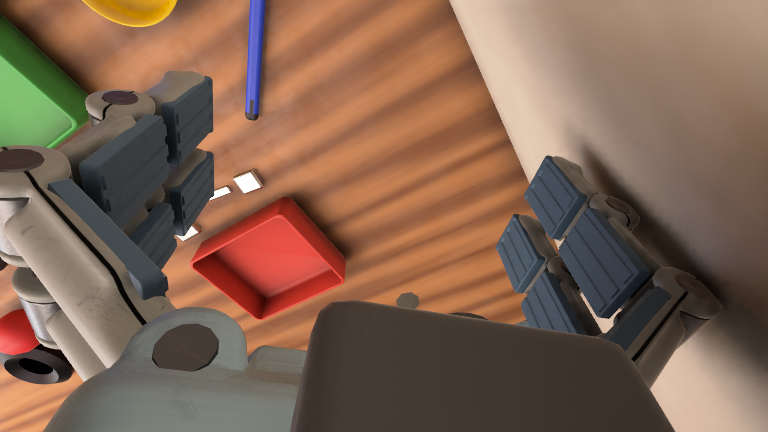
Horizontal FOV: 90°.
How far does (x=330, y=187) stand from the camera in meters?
0.488

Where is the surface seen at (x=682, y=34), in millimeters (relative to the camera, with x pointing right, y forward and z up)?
(45, 58, 27)

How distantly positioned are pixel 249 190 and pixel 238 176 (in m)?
0.022

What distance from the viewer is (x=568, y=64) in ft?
0.379

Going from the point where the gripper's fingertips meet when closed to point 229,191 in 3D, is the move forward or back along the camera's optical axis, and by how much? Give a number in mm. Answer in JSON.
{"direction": "forward", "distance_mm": 335}

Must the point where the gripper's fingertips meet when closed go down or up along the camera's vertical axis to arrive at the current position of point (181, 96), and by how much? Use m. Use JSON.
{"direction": "up", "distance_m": 0.018}

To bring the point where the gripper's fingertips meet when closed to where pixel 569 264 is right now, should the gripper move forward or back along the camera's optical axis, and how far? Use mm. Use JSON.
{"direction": "back", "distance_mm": 29}

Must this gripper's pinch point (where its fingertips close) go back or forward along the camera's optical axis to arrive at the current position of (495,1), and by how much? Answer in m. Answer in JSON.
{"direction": "forward", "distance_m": 0.023}

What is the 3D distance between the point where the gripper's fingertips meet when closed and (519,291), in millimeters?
72

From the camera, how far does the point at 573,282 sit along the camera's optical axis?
131 millimetres

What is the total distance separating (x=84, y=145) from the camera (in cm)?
8.2

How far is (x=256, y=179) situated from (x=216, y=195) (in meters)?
0.061

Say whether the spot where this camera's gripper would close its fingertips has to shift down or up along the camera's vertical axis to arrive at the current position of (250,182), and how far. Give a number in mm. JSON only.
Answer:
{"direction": "up", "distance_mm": 25}

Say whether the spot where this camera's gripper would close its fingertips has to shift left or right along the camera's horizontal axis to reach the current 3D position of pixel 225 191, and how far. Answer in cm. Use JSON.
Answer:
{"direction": "left", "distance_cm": 19.7}

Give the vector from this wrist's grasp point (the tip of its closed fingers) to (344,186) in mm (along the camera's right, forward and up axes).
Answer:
(-47, 339, 21)

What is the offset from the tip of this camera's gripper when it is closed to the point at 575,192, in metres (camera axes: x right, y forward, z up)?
(0.065, -0.025, -0.009)

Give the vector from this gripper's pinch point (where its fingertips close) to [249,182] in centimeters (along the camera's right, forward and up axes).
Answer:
(-16.3, 32.4, 2.5)

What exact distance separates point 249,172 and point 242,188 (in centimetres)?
2.6

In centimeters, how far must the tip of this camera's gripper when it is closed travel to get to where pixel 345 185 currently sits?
34.2

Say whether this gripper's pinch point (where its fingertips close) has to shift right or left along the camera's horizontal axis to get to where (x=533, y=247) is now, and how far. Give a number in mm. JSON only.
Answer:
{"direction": "right", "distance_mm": 59}
